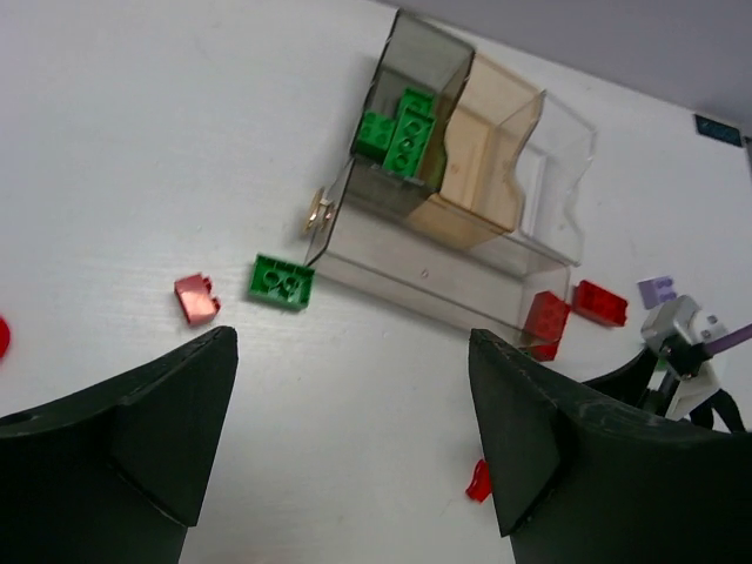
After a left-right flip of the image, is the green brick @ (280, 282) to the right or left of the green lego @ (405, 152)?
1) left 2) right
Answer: 2) right
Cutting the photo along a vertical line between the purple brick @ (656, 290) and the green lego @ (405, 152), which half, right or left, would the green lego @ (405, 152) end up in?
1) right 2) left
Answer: 2) left
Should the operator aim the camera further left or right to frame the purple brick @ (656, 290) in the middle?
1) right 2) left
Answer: 1) right
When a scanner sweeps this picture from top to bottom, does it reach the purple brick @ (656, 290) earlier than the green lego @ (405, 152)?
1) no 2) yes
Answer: 1) no
